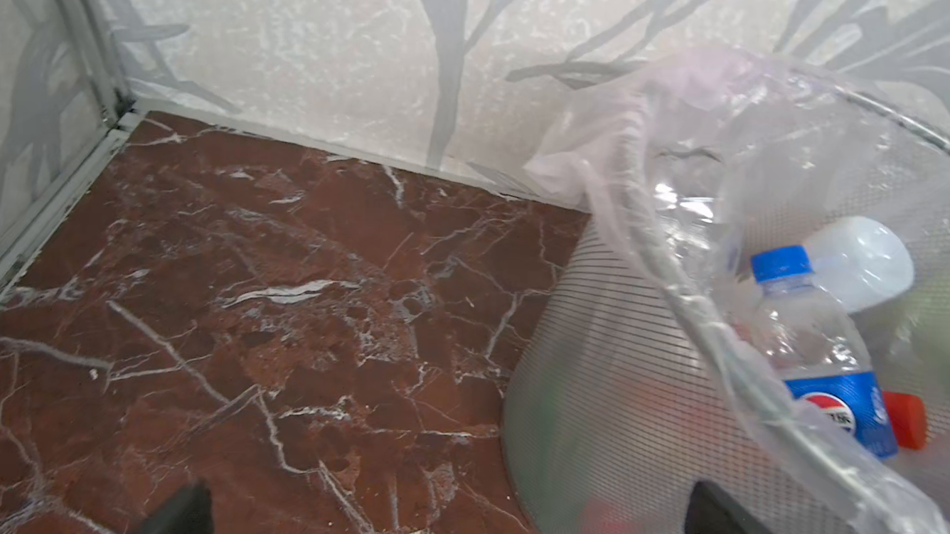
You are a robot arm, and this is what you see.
<question>Turn the image upside down: which of the red cap at (907, 415) or the bottle at (803, 333) would now appear higher?
(a) the bottle
(b) the red cap</question>
<answer>(b)</answer>
<question>If the gripper moved right, as seen from its wrist camera, would that carry it toward the bottle at (803, 333)?
(a) yes
(b) no</question>
<answer>(a)</answer>
